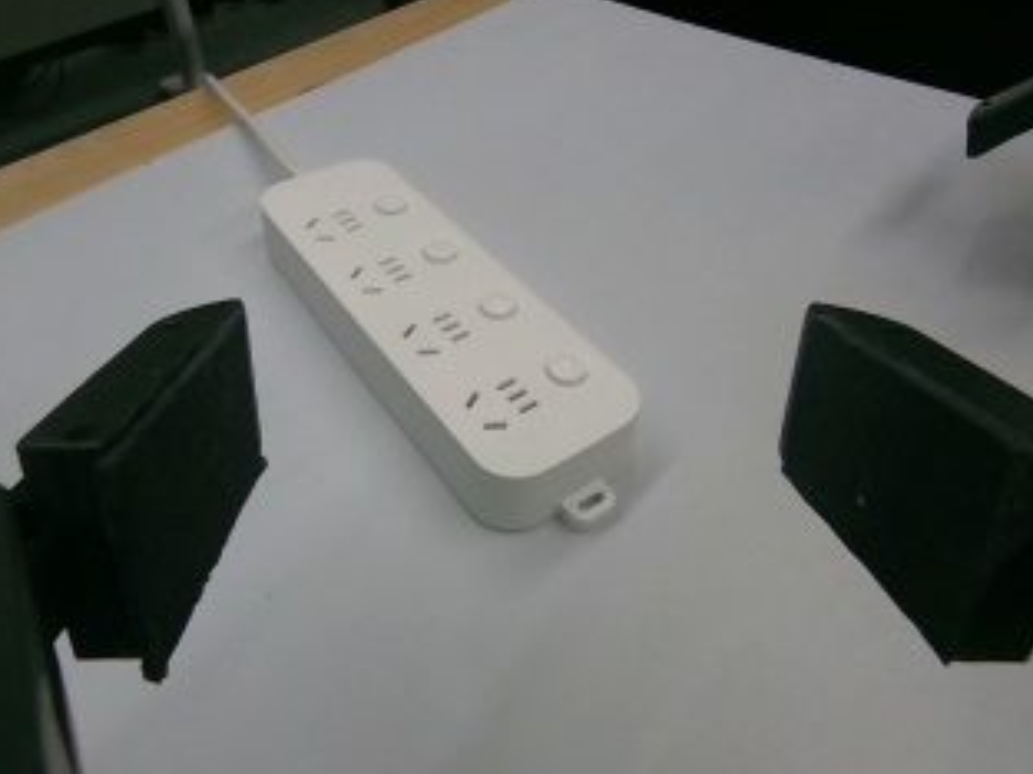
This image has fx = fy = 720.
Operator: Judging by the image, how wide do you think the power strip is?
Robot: Around 7.4 cm.
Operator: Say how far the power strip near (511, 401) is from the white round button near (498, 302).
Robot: Around 5.1 cm.
